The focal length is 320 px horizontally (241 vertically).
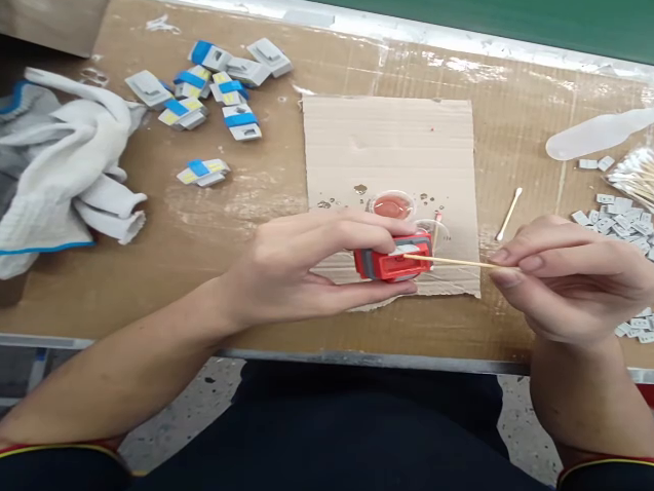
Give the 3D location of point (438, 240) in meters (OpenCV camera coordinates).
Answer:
(0.102, -0.006, 0.280)

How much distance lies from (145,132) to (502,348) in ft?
1.35

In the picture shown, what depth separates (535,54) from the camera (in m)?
0.26

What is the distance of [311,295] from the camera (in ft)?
0.63

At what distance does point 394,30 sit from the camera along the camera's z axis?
0.883 feet

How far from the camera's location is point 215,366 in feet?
3.68

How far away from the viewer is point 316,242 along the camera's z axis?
15.9cm

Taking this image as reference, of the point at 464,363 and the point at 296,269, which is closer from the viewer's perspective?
the point at 296,269

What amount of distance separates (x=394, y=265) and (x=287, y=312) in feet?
0.23

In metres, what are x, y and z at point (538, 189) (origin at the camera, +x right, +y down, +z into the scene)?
(0.204, -0.071, 0.275)

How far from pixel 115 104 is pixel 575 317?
0.36m

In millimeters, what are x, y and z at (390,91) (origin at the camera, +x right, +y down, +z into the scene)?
(58, -190, 274)

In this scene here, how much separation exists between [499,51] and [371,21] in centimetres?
13.0

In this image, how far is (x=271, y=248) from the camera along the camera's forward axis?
16.6 centimetres

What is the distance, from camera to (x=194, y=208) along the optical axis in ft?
0.99

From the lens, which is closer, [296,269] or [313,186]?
[296,269]

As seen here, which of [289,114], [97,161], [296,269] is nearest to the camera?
[296,269]

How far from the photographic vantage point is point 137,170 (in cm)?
30.1

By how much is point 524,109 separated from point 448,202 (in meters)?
0.14

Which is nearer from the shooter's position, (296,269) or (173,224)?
(296,269)

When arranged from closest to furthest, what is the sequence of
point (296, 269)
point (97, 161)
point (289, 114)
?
1. point (296, 269)
2. point (97, 161)
3. point (289, 114)

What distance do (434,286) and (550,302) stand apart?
5.67 inches

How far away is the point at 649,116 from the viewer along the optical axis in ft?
0.57
